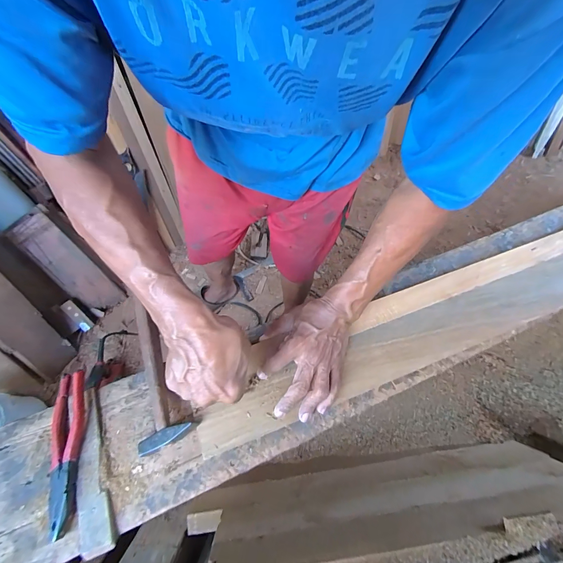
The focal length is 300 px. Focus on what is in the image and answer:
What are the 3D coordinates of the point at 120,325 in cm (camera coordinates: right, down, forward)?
(-57.6, 15.8, 105.6)

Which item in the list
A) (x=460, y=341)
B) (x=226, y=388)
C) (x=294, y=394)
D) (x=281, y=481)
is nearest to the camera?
(x=226, y=388)

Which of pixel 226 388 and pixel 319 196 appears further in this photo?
pixel 319 196

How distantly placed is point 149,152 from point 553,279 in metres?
1.101

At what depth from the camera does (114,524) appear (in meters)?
0.364

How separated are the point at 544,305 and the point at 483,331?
119mm

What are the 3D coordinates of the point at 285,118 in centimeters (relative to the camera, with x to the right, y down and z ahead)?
(0.4, -16.3, 29.6)

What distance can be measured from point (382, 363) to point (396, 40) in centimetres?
37.2

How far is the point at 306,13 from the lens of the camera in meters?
0.190

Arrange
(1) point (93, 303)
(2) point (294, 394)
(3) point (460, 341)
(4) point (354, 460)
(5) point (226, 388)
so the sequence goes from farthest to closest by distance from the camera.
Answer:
(1) point (93, 303)
(4) point (354, 460)
(3) point (460, 341)
(2) point (294, 394)
(5) point (226, 388)

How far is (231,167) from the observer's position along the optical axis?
1.720 ft

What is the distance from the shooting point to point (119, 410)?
1.405 ft

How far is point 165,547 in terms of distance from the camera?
0.615 m

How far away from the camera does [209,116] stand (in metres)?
0.308

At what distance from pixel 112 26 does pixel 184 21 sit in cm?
5.2

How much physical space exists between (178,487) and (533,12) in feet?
1.825

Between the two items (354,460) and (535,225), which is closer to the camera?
(535,225)

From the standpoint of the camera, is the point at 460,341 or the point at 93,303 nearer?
the point at 460,341

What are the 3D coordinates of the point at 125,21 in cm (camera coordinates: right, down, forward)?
(-10.9, -18.2, 20.6)

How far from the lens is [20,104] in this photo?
0.787 feet

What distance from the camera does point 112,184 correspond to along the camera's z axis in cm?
30.0

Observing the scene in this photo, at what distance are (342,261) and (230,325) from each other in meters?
1.014

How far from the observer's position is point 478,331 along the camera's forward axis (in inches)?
17.88
